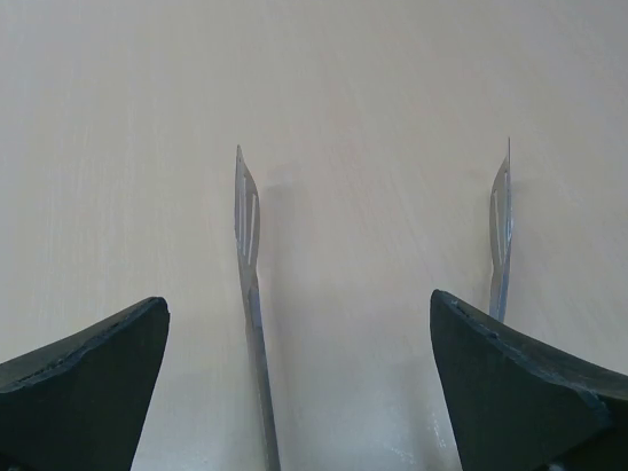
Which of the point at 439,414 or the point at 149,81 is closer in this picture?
the point at 439,414

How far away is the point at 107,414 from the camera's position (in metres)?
0.106

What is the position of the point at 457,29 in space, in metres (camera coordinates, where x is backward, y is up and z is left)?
(-0.312, 0.141, -0.099)

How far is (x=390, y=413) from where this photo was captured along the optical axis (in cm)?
18.1

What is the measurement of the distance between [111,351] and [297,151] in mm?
177

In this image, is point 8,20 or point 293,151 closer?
point 293,151

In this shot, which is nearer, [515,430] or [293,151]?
[515,430]

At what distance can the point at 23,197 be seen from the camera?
0.263m

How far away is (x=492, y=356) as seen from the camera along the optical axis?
0.319ft

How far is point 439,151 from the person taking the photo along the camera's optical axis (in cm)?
25.3

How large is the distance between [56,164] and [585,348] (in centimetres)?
29.9

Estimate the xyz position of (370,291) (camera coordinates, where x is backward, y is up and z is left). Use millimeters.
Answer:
(-211, -26, -26)

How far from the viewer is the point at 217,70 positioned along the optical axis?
31.1 centimetres

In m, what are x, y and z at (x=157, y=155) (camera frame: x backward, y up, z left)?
(-0.272, 0.048, 0.094)

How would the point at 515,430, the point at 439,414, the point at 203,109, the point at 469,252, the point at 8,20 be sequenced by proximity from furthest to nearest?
1. the point at 8,20
2. the point at 203,109
3. the point at 469,252
4. the point at 439,414
5. the point at 515,430

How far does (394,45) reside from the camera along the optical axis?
30.9 cm

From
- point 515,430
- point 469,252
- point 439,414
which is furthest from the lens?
point 469,252

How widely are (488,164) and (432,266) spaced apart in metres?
0.072

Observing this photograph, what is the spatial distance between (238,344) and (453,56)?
0.228m

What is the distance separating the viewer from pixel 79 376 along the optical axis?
0.094 m

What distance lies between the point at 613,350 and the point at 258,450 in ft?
0.500

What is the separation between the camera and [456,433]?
12.3 centimetres

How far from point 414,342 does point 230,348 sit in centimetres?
8.1
